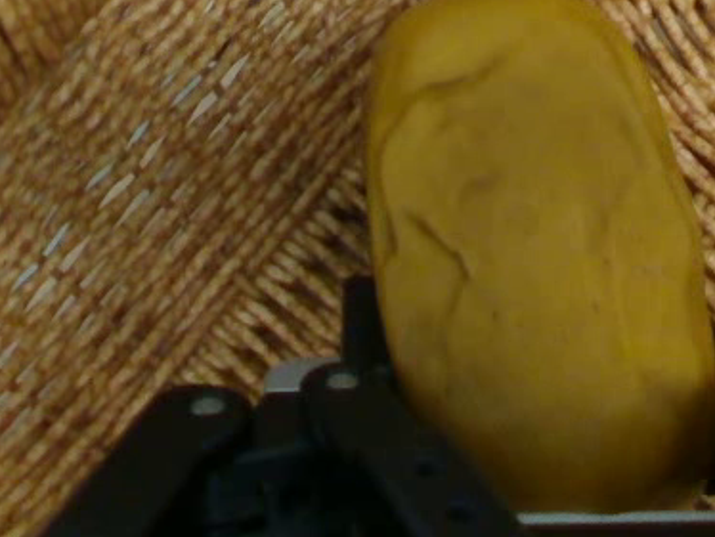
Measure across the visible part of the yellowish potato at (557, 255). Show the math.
Real size ≈ 4.7 cm
Edges: (380, 317), (695, 208)
Size in pixels = √((695 − 380)² + (317 − 208)²) = 333 px
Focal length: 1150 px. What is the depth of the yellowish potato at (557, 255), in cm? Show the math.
Distance = focal length × real size / size in pixels = 1150 × 4.7 / 333 = 16.2 cm
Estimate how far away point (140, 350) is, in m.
0.215
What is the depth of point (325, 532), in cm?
14.5
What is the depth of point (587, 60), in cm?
17.1
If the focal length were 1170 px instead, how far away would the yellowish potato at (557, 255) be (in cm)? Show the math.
Distance = focal length × real size / size in pixels = 1170 × 4.7 / 333 = 16.5 cm
